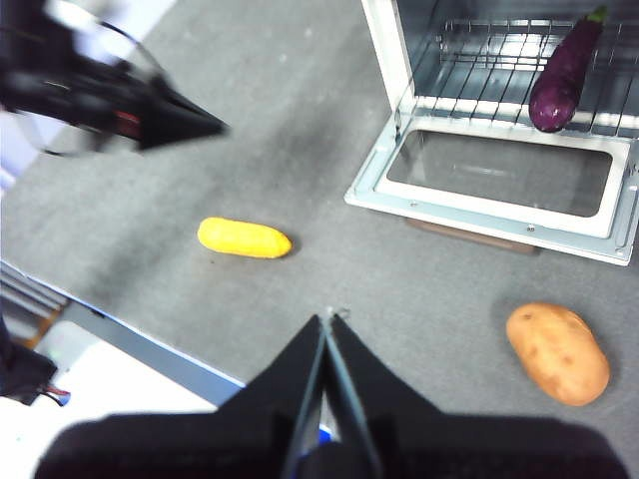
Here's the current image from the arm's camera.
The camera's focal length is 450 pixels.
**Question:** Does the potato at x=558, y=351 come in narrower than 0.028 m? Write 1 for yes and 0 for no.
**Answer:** 0

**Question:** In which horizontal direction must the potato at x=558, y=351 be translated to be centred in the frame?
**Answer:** Left.

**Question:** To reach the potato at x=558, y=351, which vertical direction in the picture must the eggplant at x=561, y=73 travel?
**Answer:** Down.

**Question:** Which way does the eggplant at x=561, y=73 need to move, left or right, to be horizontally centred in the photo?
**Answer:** Left.

